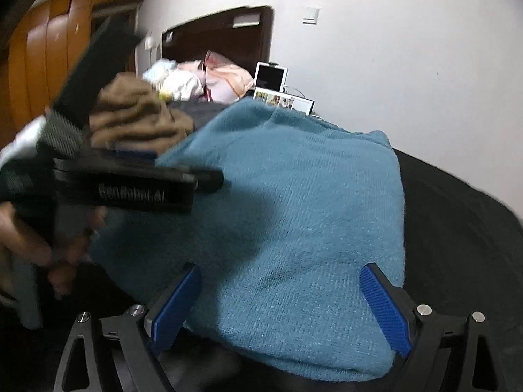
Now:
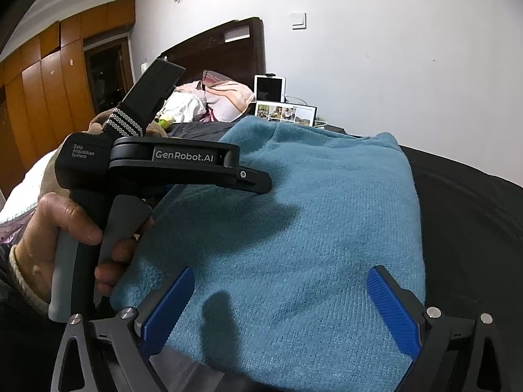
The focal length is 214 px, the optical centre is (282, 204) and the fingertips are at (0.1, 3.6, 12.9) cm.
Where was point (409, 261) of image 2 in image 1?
[393, 244]
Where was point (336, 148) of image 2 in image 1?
[330, 138]
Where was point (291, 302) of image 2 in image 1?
[277, 270]
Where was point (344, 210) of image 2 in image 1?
[333, 190]
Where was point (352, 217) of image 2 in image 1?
[341, 196]
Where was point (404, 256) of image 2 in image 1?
[389, 238]
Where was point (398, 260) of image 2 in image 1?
[382, 241]
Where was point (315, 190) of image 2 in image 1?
[308, 169]
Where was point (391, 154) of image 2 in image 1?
[382, 150]
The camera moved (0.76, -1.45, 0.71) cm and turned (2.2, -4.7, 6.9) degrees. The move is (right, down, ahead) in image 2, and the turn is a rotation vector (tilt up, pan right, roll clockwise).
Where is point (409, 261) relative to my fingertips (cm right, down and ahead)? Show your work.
In image 1: (393, 244)
Lens distortion: too large to triangulate
Estimated depth ≈ 12.0 cm
Right of the camera ≈ 8.4 cm
Down from the camera ≈ 3.8 cm
From the fingertips = (right, down, depth) - fingertips = (8.4, 3.8, 12.0) - (0.1, 3.6, 12.9) = (8.3, 0.2, -0.9) cm
Between the fingers? no
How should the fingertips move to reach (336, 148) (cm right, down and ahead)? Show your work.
In image 1: (330, 138)
Lens distortion: too large to triangulate
Estimated depth ≈ 24.1 cm
Right of the camera ≈ 6.4 cm
Down from the camera ≈ -6.6 cm
From the fingertips = (right, down, depth) - fingertips = (6.4, -6.6, 24.1) - (0.1, 3.6, 12.9) = (6.3, -10.2, 11.2) cm
Between the fingers? no
